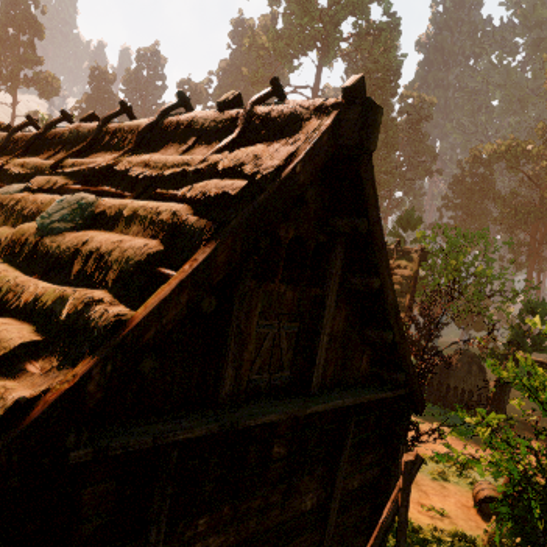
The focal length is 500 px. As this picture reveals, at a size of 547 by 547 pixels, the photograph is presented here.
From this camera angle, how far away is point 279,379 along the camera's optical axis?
725cm

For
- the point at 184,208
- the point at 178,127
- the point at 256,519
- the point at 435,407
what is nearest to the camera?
the point at 184,208

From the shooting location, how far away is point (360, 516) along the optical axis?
30.8ft

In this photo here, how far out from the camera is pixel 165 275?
4967mm

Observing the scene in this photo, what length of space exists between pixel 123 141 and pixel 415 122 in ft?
208

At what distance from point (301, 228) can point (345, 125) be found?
145 centimetres

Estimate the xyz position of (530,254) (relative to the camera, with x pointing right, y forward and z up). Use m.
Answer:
(27.97, 57.88, 1.80)

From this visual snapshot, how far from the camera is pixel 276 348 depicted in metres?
7.16

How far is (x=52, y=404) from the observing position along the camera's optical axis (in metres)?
3.85

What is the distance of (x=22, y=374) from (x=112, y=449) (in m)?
1.07

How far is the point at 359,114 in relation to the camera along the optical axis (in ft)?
20.9

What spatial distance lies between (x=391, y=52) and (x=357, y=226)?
58.7 m

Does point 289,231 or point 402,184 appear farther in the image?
point 402,184

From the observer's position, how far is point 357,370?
358 inches

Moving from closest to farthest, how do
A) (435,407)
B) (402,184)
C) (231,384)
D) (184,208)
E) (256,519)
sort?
(184,208) → (231,384) → (256,519) → (435,407) → (402,184)

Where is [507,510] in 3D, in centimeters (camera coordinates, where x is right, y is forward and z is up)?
(359, 782, -370)

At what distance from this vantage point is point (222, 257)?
515 cm

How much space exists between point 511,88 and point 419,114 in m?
27.5

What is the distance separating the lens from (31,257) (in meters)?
6.39

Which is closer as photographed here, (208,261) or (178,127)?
(208,261)

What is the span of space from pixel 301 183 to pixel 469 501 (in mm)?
12317

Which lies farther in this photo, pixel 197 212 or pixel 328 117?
pixel 328 117

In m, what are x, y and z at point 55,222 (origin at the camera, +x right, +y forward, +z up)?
(-2.86, 6.34, 0.66)
